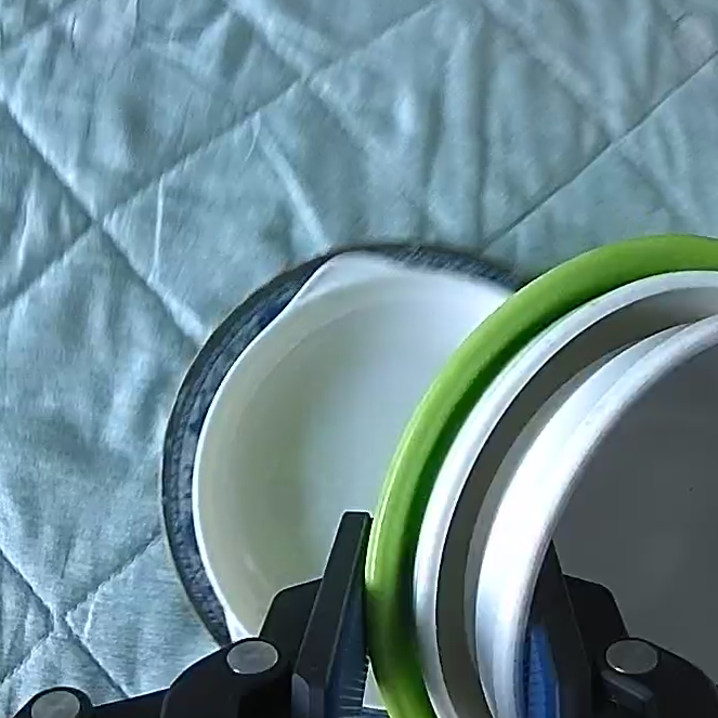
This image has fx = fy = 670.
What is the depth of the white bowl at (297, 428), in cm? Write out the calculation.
Actual size ≈ 12.3 cm
Edge pixels: (210, 583), (411, 262)
Size in pixels = √((411 − 210)² + (583 − 262)²) = 379 px
Depth = focal length × actual size / size in pixels = 670 × 12.3 / 379 = 21.7 cm
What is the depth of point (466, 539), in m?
0.093
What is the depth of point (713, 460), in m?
0.138
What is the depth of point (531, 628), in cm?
8.6
